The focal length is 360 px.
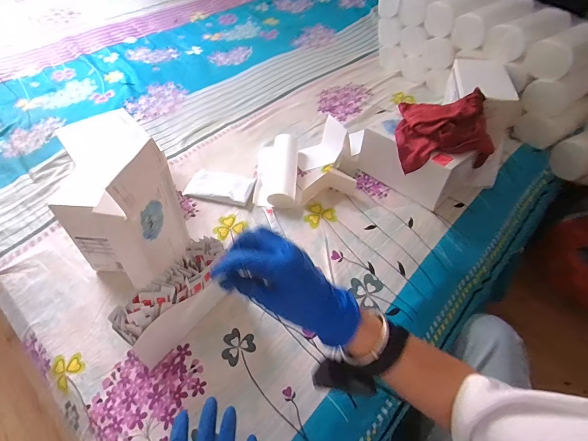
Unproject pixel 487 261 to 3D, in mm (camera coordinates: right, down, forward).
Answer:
(357, 77, 658)

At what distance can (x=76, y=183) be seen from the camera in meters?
0.515

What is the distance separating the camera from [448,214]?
26.72 inches

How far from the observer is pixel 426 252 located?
2.041 feet

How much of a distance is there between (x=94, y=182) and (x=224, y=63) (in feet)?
2.458

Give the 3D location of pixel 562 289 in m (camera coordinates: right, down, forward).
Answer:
(0.882, 0.226, 1.167)

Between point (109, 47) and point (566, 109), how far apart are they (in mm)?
1245

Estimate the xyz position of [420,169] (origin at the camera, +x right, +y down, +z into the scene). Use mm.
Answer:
(233, -94, 657)

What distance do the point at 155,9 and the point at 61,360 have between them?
1354 millimetres

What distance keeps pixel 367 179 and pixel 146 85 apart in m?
0.666

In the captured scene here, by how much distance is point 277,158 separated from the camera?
2.522ft

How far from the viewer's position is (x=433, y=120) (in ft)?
2.099

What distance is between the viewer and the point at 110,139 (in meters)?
0.634

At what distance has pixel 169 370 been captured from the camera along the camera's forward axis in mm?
473

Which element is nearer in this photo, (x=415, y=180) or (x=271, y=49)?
(x=415, y=180)

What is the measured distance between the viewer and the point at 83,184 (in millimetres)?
509

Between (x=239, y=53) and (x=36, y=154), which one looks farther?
(x=239, y=53)

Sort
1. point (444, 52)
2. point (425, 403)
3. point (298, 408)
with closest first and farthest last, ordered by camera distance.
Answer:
point (425, 403)
point (298, 408)
point (444, 52)

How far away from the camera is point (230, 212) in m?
0.682

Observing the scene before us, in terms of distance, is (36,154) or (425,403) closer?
(425,403)

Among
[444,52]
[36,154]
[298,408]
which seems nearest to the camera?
[298,408]

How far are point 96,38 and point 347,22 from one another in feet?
2.845

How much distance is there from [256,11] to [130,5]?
1.627 ft
